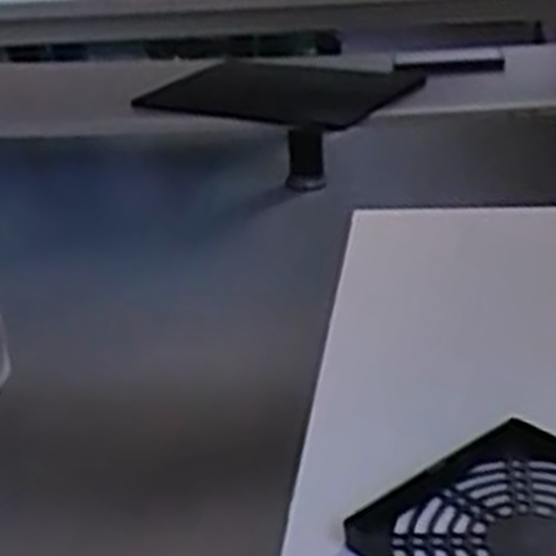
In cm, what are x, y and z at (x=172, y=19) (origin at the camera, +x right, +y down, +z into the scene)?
(-12.9, -31.6, 133.2)

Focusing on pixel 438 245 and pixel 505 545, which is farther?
pixel 438 245

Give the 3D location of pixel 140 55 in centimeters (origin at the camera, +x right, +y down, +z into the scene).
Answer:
(-17.5, -28.5, 139.6)

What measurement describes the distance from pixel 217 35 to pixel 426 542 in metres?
1.067

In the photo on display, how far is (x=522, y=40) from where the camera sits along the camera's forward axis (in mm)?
1419

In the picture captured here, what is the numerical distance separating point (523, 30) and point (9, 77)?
687 millimetres

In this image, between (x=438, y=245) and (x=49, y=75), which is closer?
(x=438, y=245)

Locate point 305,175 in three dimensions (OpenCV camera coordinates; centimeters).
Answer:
(6.0, -22.6, 237.7)

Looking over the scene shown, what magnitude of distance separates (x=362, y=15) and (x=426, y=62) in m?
0.189

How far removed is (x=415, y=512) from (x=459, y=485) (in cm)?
2.1

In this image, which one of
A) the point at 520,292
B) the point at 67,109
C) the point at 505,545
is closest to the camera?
the point at 505,545

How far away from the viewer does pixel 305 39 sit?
1.368 metres

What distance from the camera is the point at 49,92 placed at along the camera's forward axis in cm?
145.6

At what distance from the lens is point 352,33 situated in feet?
4.488

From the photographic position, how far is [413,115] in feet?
4.551

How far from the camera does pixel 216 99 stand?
1391 mm

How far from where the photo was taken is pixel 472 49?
1.485 meters

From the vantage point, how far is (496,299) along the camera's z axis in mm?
625

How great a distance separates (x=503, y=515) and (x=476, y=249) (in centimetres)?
25.6

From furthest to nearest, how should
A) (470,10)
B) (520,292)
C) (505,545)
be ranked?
(470,10)
(520,292)
(505,545)

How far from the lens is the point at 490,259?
0.625m

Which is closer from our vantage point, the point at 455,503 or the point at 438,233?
the point at 455,503

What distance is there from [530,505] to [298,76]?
3.522ft
